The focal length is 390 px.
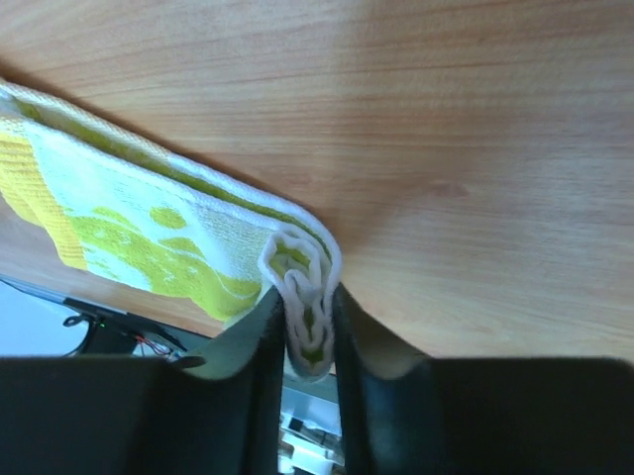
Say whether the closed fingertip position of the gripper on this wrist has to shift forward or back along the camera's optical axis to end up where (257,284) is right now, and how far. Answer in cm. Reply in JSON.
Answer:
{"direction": "forward", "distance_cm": 2.5}

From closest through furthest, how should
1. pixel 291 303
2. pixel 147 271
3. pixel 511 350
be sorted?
pixel 291 303 → pixel 511 350 → pixel 147 271

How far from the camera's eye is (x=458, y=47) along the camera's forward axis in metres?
0.069

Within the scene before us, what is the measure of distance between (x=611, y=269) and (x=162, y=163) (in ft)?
0.459

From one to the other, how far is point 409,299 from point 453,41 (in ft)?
0.373

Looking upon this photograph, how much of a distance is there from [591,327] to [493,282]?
0.126 ft

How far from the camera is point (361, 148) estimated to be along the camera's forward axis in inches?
3.90

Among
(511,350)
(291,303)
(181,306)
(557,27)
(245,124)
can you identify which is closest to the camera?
(557,27)

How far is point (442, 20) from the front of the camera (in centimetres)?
6.6

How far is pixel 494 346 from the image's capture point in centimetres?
17.3

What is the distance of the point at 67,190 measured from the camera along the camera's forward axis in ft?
0.542

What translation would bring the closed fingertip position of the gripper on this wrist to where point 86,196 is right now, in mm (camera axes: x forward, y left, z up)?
(15, 96, 37)

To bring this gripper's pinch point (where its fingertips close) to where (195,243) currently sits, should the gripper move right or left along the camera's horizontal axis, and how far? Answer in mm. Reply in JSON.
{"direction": "left", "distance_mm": 48}

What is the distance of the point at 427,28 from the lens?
0.223 feet

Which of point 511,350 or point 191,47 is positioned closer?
point 191,47

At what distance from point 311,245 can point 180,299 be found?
22.1 cm

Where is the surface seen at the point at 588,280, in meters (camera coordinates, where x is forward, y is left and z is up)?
(0.111, -0.081, -0.013)

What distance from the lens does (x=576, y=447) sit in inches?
1.13

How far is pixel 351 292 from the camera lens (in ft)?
0.583

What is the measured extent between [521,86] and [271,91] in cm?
5.4

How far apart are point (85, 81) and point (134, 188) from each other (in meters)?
0.041

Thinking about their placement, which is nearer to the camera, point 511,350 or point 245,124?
point 245,124

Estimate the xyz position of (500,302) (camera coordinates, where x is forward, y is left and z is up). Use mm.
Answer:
(138, -68, -24)

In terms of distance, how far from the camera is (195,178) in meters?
0.131

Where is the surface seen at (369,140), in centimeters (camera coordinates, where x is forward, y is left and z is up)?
(9.5, -1.4, 2.4)

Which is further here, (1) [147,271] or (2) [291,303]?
(1) [147,271]

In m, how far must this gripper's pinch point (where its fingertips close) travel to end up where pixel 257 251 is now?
0.025
